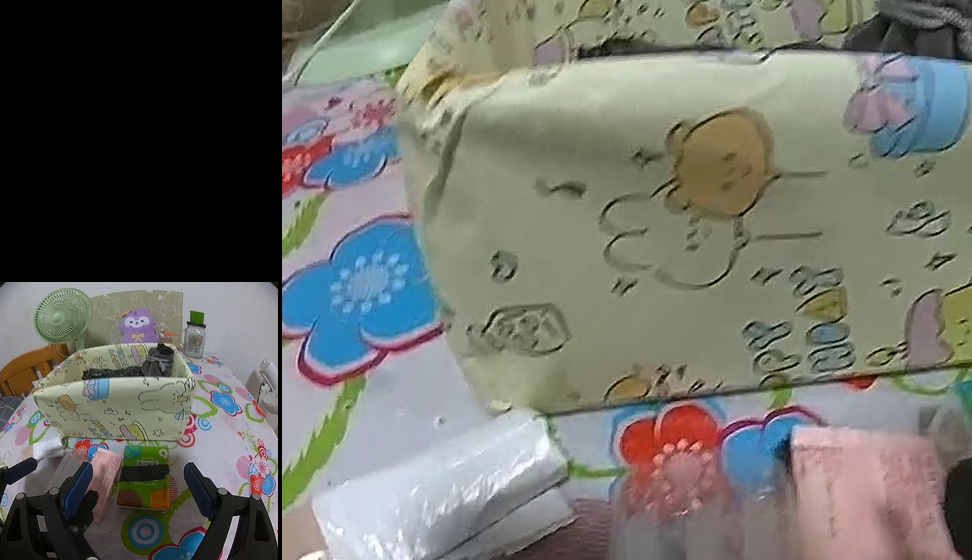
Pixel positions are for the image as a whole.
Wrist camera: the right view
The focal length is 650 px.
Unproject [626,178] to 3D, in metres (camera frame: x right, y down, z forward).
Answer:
(0.000, -0.019, 0.123)

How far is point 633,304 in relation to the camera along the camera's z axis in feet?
0.479

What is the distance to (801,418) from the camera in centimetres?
17.1

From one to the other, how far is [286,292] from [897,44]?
247 millimetres

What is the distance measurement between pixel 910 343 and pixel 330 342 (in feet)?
0.615

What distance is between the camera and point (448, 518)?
141 mm

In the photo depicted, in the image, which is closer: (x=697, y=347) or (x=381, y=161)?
(x=697, y=347)

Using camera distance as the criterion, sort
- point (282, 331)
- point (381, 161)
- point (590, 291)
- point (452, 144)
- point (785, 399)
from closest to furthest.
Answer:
point (452, 144) → point (590, 291) → point (785, 399) → point (282, 331) → point (381, 161)

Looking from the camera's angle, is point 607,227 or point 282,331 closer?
point 607,227

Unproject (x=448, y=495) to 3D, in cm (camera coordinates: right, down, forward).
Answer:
(-4.3, 4.9, 14.3)

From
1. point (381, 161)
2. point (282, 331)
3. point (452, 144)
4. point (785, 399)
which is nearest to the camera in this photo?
point (452, 144)

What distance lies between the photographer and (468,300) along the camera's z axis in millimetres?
140

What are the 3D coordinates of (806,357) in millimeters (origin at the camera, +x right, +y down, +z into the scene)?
(47, 20, 166)

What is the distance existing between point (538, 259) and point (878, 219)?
0.240ft

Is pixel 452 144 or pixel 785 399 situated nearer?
pixel 452 144

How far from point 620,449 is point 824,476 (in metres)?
0.054

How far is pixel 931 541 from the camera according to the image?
129mm

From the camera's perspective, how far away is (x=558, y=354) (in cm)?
15.3

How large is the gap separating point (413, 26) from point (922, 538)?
459 mm

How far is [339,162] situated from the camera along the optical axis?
0.320 meters

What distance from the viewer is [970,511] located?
93 millimetres

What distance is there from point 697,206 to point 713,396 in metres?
0.069

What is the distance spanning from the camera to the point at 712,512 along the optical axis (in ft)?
0.497
